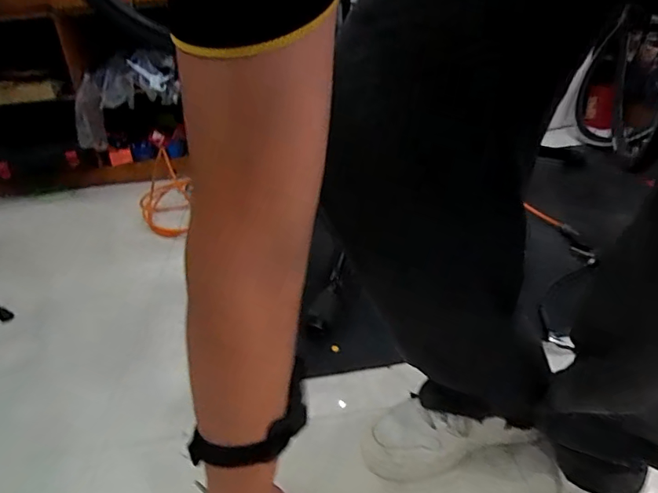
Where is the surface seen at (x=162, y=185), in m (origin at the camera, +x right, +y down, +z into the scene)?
(-0.551, -0.201, 1.552)

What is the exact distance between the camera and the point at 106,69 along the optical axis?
1.69 meters

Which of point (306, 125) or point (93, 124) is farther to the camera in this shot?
point (93, 124)

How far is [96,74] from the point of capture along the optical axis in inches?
65.94

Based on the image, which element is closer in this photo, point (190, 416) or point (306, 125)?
point (306, 125)

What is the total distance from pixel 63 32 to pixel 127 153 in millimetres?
459

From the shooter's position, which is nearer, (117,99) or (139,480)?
(139,480)

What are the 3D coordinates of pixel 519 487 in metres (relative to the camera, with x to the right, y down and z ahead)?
(0.243, 0.307, 0.598)

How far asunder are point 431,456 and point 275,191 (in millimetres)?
498

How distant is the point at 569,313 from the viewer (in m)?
1.05

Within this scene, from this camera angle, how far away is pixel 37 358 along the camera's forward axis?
1000 millimetres

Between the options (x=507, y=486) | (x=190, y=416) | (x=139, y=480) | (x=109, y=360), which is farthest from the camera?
(x=109, y=360)

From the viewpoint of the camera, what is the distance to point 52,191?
163.5cm

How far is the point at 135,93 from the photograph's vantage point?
1.68 m

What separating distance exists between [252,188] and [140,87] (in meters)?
1.68

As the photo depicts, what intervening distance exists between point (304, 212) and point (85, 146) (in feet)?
5.68

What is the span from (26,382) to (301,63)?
39.38 inches

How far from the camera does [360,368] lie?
823 mm

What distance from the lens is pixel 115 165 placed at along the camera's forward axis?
180.0 centimetres

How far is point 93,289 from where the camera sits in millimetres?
1226

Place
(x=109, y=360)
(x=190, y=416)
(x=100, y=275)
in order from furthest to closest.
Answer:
(x=100, y=275) → (x=109, y=360) → (x=190, y=416)

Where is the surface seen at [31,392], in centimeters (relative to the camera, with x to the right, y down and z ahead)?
(-56.5, 27.8, 89.2)

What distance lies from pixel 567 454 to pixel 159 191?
136.8 centimetres
